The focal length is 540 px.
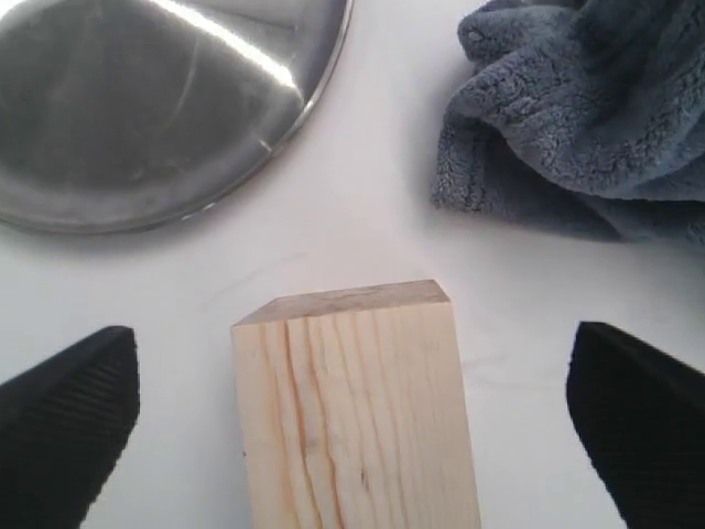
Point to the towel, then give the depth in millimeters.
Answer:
[584, 110], 193 millimeters

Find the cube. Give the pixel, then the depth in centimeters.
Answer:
[358,431], 18.3 centimeters

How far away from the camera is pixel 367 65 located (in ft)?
0.852

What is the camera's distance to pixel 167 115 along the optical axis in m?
0.269

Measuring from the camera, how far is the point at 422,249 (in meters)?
0.259

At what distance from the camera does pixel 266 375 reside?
0.615ft

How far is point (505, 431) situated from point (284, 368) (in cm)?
12.8

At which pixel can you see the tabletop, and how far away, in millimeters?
[364,220], 261 millimeters

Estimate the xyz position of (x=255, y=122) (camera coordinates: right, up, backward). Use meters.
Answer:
(-0.046, 0.056, -0.262)

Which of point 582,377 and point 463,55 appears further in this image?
point 463,55

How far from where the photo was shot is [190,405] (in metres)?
0.274

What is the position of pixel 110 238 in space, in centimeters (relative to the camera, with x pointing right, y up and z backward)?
(-12.1, 0.1, -27.6)

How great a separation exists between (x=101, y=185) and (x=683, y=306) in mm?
282

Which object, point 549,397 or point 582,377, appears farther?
point 549,397

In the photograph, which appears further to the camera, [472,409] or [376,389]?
[472,409]

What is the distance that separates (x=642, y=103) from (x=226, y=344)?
0.677 ft

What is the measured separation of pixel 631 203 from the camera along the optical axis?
0.224 m

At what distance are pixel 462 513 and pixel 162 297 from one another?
172mm

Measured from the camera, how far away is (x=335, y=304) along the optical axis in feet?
0.701

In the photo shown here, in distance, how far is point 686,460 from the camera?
8.4cm
